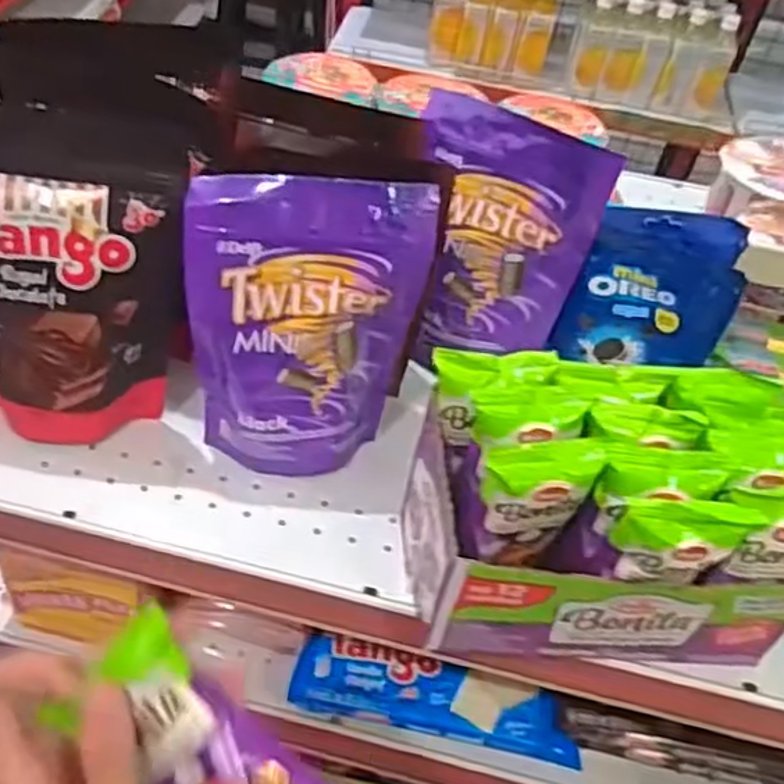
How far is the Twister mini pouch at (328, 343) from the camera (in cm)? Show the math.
Opposite edges: (312, 175), (312, 475)
Physical span ≈ 19.9 cm
Apparent span = 475 - 175 = 300 px
Focal length ≈ 850 px
Depth = focal length × physical span / apparent span = 850 × 19.9 / 300 = 56.4 cm
